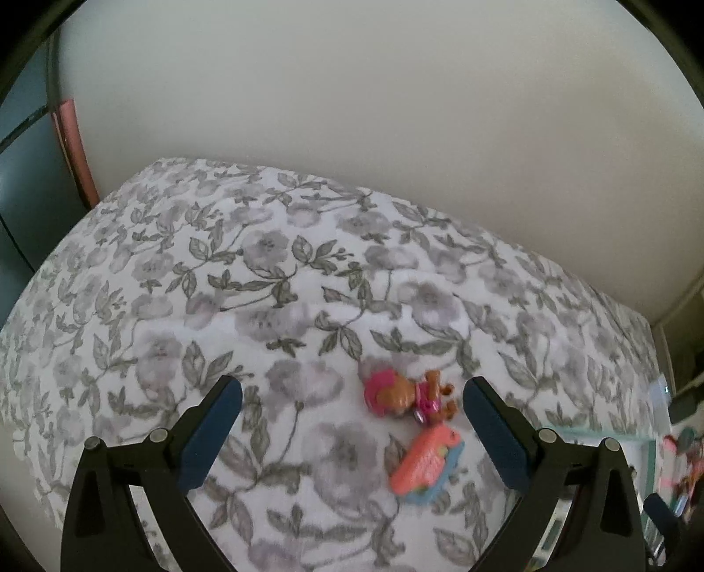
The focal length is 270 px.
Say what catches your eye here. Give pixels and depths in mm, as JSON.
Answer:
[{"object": "plain pale wall", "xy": [352, 97], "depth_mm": 339}, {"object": "coral toy", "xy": [424, 463], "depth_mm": 178}, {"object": "doll", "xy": [406, 396], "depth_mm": 199}]

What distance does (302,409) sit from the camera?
8.55 inches

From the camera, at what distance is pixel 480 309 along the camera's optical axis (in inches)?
10.82

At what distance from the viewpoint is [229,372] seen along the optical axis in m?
0.227

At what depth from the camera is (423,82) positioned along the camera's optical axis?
28.7cm

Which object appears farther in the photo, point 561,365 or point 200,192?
point 200,192

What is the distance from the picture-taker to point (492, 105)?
10.73 inches

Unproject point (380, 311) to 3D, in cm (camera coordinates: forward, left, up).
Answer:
(26.9, -2.9, -0.9)

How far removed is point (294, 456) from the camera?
0.192 m

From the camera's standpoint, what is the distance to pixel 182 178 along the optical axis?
0.430 m

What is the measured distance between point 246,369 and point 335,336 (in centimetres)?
9.2

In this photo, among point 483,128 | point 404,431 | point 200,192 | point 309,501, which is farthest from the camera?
point 200,192

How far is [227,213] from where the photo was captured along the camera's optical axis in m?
0.363

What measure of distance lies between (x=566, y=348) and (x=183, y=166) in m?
0.767

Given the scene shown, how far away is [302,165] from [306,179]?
5.3 centimetres

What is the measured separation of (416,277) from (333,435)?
0.648 ft

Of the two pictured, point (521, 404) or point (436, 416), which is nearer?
point (436, 416)

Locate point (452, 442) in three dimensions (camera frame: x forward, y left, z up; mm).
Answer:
(189, -83, -114)
